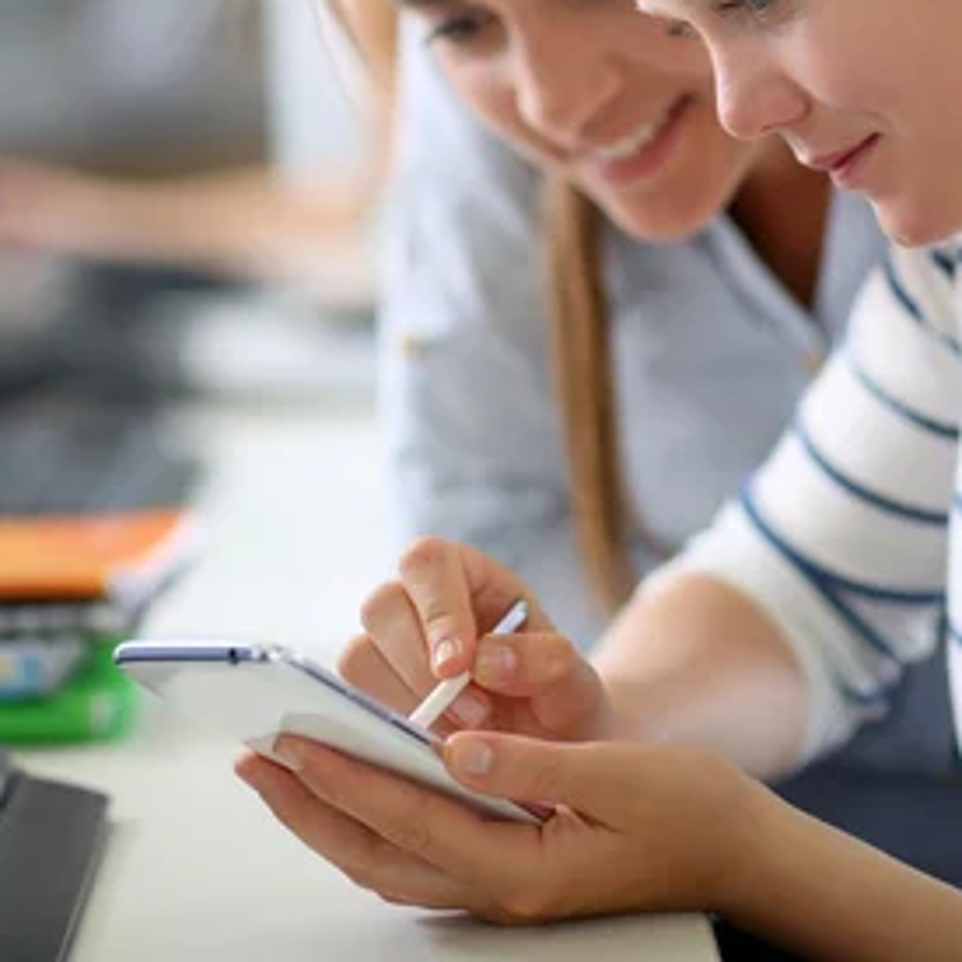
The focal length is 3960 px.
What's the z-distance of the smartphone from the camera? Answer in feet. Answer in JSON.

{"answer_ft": 4.3}

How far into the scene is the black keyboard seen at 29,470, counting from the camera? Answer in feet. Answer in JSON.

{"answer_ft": 6.7}

